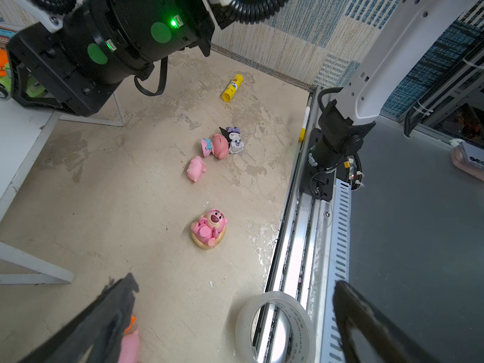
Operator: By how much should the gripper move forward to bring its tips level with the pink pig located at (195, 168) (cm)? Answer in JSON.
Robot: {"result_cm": 29.2}
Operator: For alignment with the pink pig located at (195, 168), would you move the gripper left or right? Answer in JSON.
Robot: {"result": "left"}
